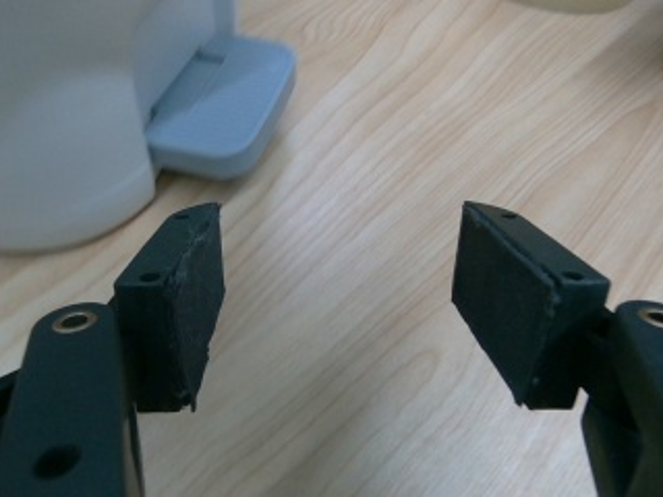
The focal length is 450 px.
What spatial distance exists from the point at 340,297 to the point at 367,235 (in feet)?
0.10

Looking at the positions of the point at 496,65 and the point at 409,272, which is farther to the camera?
the point at 496,65

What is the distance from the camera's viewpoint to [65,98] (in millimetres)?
111

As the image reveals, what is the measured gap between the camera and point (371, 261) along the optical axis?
0.17 meters

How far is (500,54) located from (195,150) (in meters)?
0.19

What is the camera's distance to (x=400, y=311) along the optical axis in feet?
0.51

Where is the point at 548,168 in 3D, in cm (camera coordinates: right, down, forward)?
(9.6, -3.6, 20.4)

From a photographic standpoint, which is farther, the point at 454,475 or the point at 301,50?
the point at 301,50

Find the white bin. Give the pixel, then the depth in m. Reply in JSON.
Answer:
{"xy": [7, 114], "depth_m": 0.107}

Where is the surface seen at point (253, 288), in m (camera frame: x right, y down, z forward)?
(-0.027, 0.014, 0.154)

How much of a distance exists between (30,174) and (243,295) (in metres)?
0.07

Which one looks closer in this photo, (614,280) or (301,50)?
(614,280)

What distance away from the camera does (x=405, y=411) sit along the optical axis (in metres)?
0.14

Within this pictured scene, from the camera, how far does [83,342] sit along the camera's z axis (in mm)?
66

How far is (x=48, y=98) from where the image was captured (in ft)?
0.36

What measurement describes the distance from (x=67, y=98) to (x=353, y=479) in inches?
5.03

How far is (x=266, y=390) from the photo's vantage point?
0.14 meters

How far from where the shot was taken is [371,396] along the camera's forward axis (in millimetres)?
139
